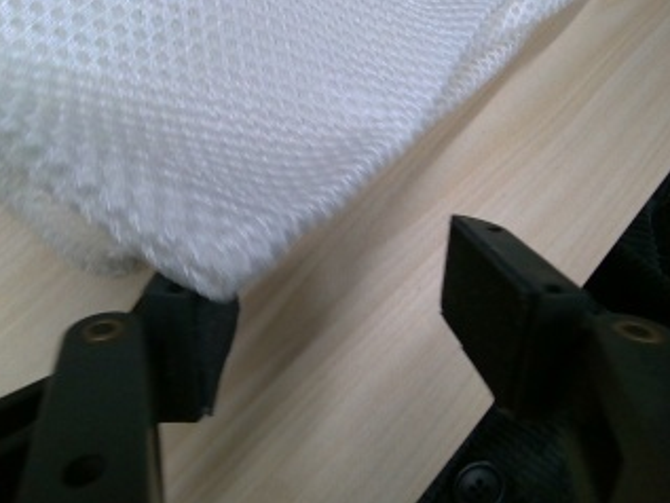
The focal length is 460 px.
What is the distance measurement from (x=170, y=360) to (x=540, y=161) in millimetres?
150

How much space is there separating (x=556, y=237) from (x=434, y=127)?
60 millimetres

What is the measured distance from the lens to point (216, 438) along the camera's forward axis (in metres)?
0.13

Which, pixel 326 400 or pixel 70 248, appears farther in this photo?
pixel 326 400

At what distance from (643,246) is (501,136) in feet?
0.26

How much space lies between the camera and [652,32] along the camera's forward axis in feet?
0.64

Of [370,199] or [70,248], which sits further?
[370,199]

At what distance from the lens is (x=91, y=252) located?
0.12 metres

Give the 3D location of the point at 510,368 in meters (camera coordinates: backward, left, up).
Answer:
(-0.083, -0.031, -0.021)

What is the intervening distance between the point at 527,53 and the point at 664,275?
10.8 centimetres

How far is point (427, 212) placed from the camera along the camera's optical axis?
6.22 inches

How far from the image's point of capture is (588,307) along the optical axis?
0.258 feet

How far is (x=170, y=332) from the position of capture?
0.249 feet

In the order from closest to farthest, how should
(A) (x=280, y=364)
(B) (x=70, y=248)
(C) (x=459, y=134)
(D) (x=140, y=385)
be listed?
(D) (x=140, y=385)
(B) (x=70, y=248)
(A) (x=280, y=364)
(C) (x=459, y=134)

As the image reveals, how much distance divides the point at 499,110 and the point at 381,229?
0.07 m

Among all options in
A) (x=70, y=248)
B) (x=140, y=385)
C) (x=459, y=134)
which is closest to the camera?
(x=140, y=385)

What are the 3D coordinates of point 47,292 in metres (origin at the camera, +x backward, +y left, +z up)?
(-0.126, 0.082, -0.012)

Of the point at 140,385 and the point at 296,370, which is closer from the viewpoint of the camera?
the point at 140,385

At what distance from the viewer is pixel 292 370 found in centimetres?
14.0

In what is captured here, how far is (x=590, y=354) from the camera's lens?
0.07 metres

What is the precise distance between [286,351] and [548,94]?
137 millimetres

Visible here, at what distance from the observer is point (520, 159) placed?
0.559 feet

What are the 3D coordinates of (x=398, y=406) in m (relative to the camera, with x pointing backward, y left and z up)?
(-0.146, -0.020, -0.049)
